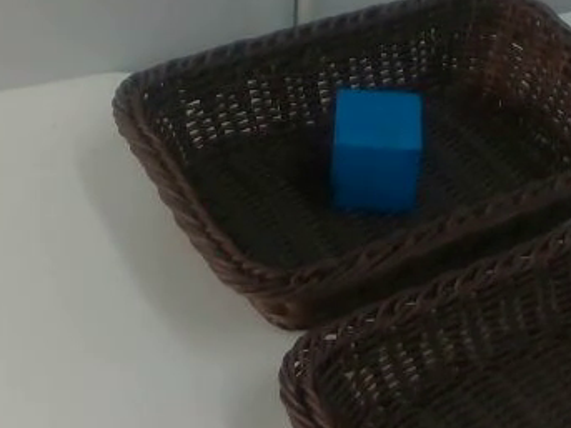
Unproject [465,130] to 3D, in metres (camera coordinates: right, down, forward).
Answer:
(0.116, -0.054, 0.655)

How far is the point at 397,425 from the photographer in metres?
0.49

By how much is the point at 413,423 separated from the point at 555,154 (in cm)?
22.7

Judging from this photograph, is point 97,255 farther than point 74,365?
Yes

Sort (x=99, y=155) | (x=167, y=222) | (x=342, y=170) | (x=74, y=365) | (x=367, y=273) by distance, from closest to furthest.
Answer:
(x=367, y=273)
(x=74, y=365)
(x=342, y=170)
(x=167, y=222)
(x=99, y=155)

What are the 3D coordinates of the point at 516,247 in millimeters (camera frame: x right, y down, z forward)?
(118, 17, 514)

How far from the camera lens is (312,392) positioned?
1.465 feet

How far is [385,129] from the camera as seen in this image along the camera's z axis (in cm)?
56.7

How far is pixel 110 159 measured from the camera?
648mm

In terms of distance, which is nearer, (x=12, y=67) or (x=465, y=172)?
(x=465, y=172)

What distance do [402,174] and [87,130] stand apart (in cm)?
21.6

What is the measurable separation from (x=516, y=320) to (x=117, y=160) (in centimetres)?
27.1

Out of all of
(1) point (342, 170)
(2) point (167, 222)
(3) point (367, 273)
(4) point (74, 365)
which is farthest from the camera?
(2) point (167, 222)

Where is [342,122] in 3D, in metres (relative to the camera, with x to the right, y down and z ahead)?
(0.032, -0.051, 0.569)

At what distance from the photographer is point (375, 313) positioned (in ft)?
1.58

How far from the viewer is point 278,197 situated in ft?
1.98

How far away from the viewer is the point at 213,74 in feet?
1.99

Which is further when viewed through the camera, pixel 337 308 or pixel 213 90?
pixel 213 90

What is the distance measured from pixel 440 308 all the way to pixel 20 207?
0.27 meters

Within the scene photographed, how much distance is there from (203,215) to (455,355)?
0.14m

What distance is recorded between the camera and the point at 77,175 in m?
0.64

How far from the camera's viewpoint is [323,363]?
1.527 feet

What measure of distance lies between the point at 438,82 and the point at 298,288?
257mm
